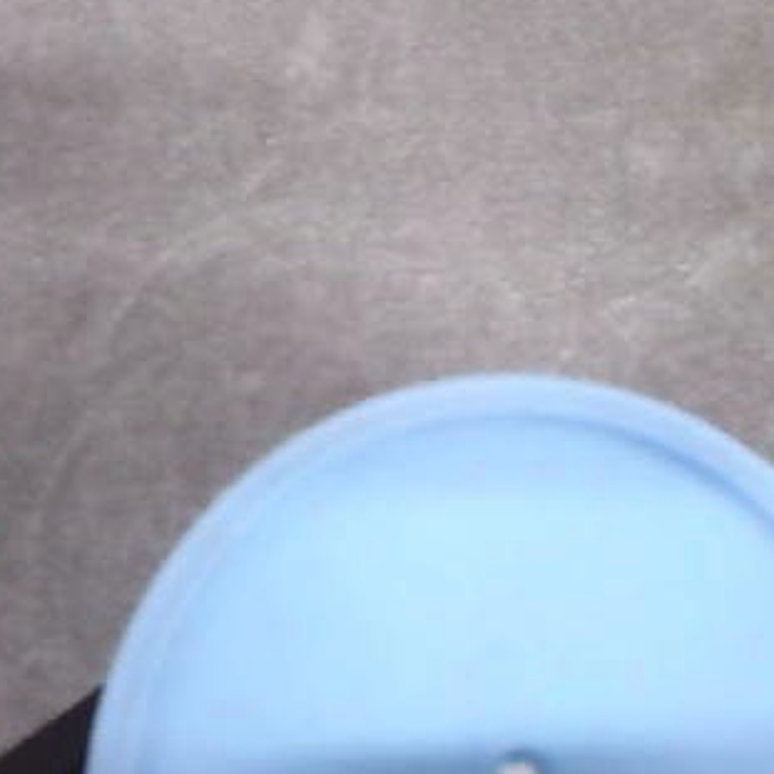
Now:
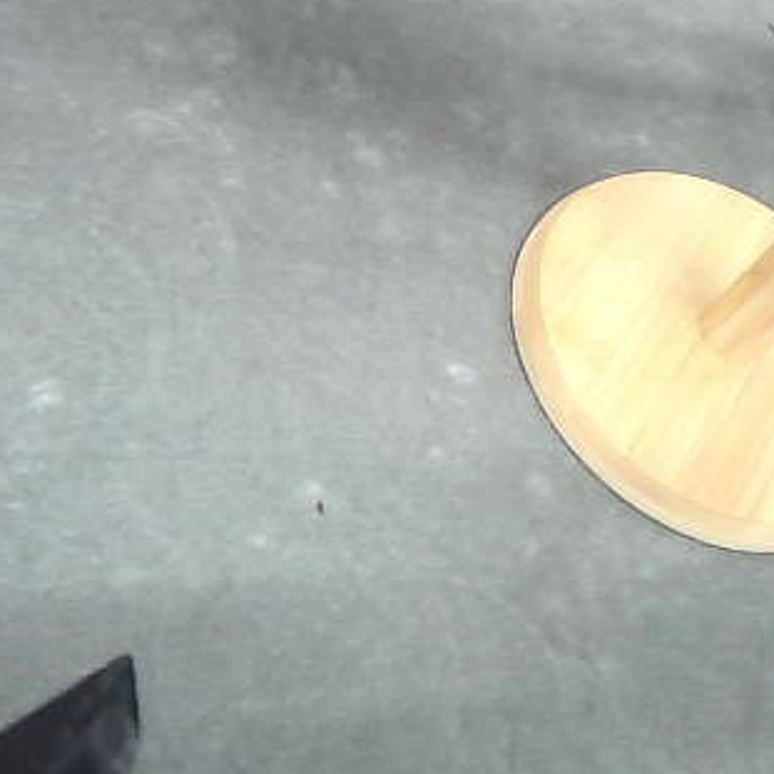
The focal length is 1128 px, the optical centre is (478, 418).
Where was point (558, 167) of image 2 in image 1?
out of view
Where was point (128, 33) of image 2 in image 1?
[600, 122]
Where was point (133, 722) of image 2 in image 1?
on the gripper
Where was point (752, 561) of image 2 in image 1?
out of view
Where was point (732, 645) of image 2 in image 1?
out of view
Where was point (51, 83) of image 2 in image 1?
[479, 254]
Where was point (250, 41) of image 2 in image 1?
out of view
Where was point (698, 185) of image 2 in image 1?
out of view
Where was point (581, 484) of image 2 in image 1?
out of view
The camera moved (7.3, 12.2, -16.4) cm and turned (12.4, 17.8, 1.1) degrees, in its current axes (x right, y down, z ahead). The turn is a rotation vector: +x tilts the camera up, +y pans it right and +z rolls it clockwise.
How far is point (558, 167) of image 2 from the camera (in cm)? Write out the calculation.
Match in image 1: out of view, so can't triangulate
Depth by eye: about 43.5 cm
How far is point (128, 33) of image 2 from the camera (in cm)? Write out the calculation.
Match in image 1: (600, 122)
Lens distortion: small
Corrected for the turn = (600, 122) rotated by (-12.4, -17.8, -1.1) degrees = (243, 373)
Parallax in y = 373 - 33 = 340 px
Pixels from centre = 373 - 418 = -45 px
Depth = (focal length * move down - pixels from centre * move ahead) / parallax = (1128 * 12.2 - (-45) * (-16.4)) / 340 = (13761.6 - 738) / 340 = 13023.6 / 340 = 38.3 cm
